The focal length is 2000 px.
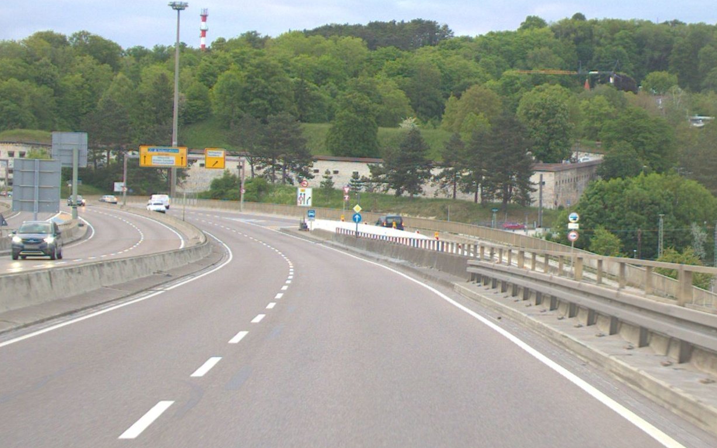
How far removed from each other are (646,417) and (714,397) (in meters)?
0.59

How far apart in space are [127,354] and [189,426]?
346 inches

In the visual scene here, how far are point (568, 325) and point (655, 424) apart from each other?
498 inches

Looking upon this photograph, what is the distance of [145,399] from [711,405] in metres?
5.23

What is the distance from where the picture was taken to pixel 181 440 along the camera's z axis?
574 inches

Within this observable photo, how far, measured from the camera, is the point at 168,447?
1405 centimetres

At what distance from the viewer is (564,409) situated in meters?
17.2

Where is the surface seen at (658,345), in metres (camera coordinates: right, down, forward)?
(3.37, 1.36, 22.39)

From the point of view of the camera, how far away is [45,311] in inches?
1314

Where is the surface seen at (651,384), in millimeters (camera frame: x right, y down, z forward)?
(2791, 1517, 19019)

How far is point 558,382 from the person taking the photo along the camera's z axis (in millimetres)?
20062

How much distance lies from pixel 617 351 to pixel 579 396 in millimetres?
3894

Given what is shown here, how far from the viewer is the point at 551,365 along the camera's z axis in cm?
2256

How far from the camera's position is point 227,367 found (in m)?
22.0

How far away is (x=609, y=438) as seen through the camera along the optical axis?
14753mm

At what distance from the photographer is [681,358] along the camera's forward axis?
2129 centimetres

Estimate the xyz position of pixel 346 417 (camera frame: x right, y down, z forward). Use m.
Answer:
(-0.10, 1.56, 16.26)
